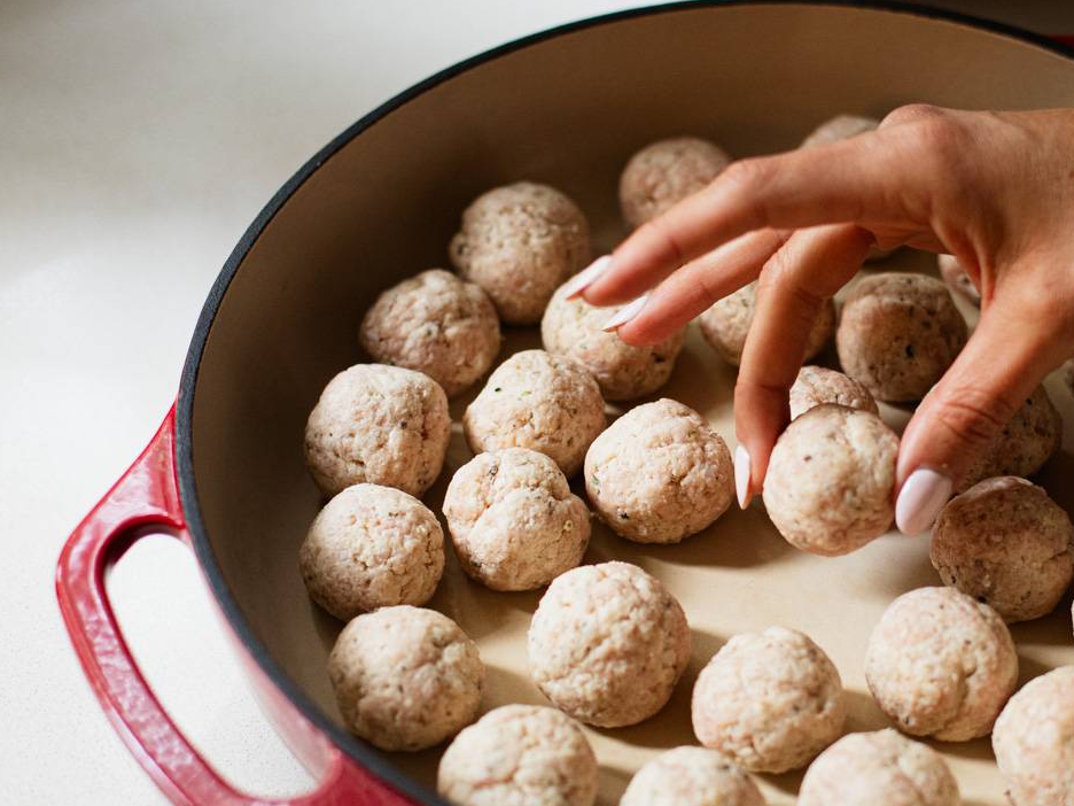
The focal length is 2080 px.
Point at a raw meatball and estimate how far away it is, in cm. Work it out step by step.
Location: (608, 643)
Edges: (605, 563), (613, 725)
Apparent size = √((613 - 605)² + (725 - 563)²) = 162 px
Real size ≈ 3.9 cm
Depth = focal length × real size / apparent size = 2080 × 3.9 / 162 = 50.1 cm
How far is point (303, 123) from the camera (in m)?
0.646
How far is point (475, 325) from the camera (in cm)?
57.2
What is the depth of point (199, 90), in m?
0.654
